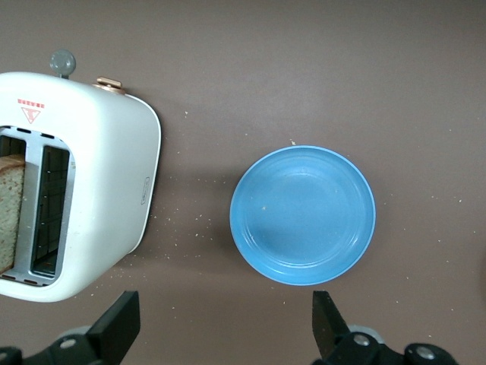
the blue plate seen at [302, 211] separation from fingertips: 0.28 metres
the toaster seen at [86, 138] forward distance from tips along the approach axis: 0.11 metres
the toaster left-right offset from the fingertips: 0.13 metres to the left
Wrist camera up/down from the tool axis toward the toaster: Up
